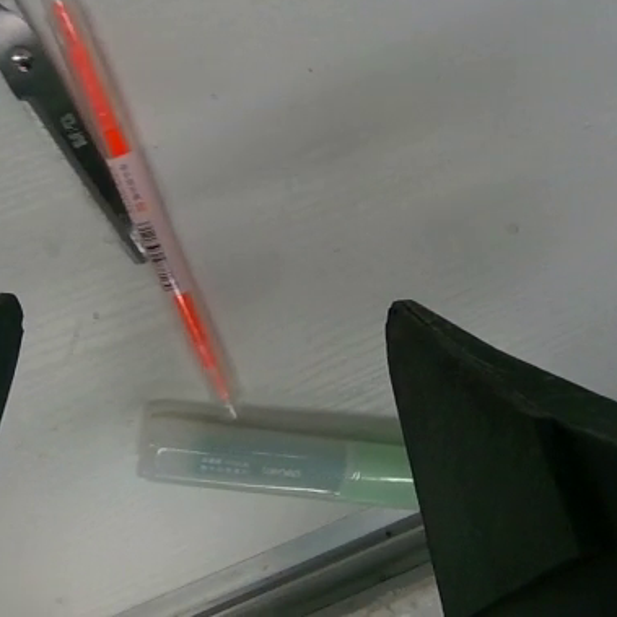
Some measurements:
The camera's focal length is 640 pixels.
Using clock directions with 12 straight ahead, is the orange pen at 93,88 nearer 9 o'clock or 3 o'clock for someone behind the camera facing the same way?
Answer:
9 o'clock
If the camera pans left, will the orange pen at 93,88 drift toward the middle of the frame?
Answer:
Yes
